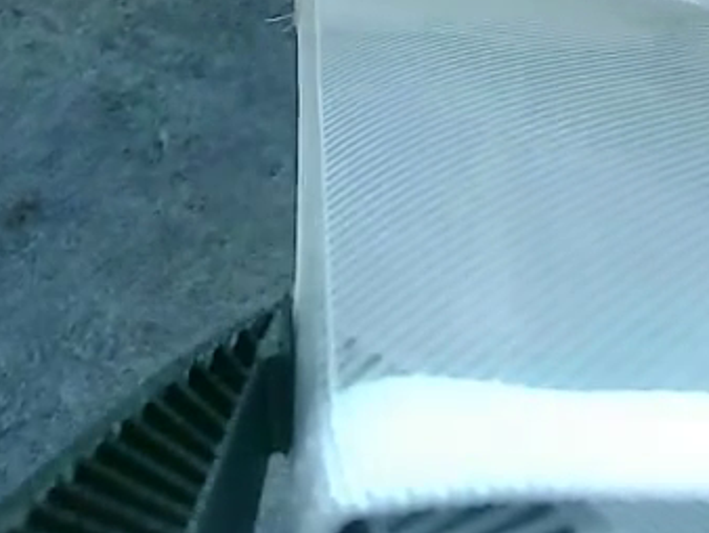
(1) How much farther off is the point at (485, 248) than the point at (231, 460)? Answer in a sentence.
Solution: It's 0.094 m farther away.
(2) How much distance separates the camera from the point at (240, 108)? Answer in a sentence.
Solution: It's 0.320 m away.
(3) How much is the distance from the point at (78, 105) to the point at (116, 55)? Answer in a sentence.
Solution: It comes to 0.023 m.
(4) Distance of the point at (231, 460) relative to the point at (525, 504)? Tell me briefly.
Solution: approx 0.031 m
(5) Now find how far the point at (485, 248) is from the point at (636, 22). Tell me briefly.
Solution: Looks like 0.113 m.
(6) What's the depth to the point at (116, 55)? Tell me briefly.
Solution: Estimated at 0.329 m.
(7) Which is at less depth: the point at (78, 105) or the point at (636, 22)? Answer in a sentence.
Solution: It looks like the point at (636, 22) is nearer.
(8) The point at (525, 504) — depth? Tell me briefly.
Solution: Depth: 0.091 m.
